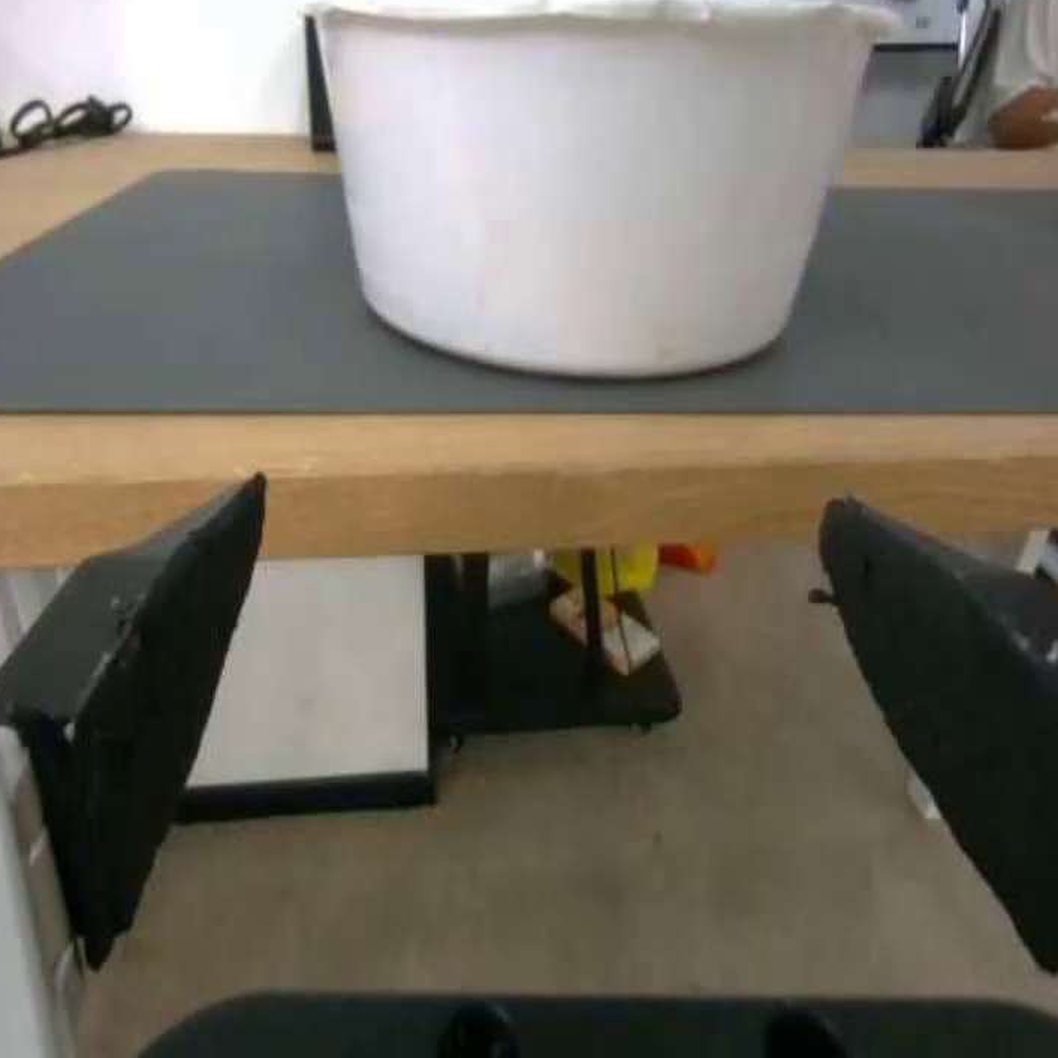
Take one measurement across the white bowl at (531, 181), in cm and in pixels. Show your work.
Real span ~ 18.0 cm
Opposite edges: (343, 176), (826, 190)
Span in pixels = sqrt((826 - 343)**2 + (190 - 176)**2) = 483 px
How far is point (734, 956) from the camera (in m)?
1.012
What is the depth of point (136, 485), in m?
0.226
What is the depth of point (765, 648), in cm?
149.5
